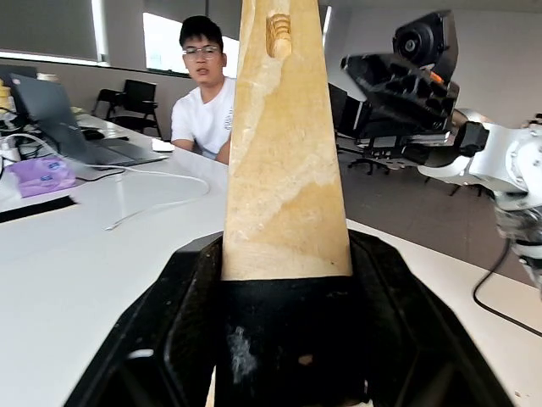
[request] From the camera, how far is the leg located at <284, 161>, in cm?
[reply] The leg located at <284, 161> sits about 8.6 cm away.
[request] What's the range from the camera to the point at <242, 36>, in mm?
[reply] It's 100 mm away.
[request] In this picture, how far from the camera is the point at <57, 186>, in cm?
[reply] It's 62.5 cm away.
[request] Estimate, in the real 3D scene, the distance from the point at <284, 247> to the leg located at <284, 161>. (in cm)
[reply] The distance is about 2.9 cm.
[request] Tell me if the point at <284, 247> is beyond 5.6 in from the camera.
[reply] no
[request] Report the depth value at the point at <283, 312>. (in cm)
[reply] I'd estimate 7.1 cm.
